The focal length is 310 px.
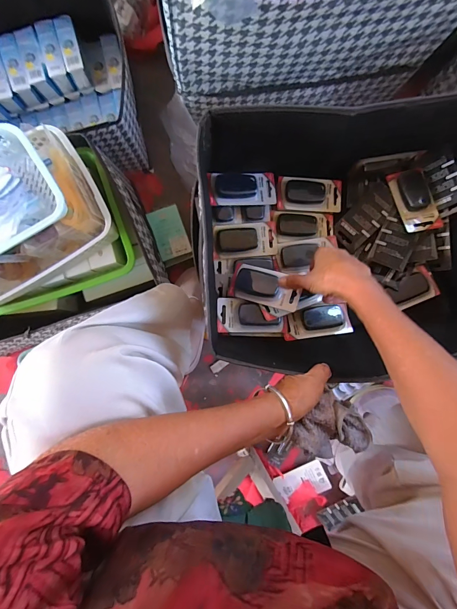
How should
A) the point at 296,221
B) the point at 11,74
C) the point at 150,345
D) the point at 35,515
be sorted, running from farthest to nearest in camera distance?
the point at 11,74 > the point at 296,221 > the point at 150,345 > the point at 35,515

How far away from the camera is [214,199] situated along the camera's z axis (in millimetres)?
497

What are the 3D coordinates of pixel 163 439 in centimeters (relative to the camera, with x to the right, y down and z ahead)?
(-5.3, 11.0, 25.3)

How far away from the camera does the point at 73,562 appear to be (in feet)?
0.605

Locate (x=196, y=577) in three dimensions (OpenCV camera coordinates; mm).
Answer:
(-19, 166, 190)

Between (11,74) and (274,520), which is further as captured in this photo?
(11,74)

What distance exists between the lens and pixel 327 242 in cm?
52.9

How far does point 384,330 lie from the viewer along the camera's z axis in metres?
0.308

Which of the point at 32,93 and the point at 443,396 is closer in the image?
the point at 443,396

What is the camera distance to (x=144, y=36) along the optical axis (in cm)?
68.8

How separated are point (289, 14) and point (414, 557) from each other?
61.0cm

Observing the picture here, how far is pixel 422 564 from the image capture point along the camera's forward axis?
29.9cm

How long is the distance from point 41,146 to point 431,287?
0.648 meters

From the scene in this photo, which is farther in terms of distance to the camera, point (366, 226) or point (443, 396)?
point (366, 226)

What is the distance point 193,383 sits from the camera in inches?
27.91

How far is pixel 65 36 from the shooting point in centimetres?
58.5

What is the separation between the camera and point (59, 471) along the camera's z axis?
206mm

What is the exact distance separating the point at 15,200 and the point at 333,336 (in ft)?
1.568

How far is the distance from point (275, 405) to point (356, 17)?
0.486m

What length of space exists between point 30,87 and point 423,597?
3.062 ft

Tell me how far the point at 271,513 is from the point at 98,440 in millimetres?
304

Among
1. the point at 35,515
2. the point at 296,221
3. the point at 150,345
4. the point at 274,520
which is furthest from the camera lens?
the point at 296,221

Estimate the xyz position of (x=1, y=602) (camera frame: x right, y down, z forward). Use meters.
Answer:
(-0.109, 0.142, 0.149)
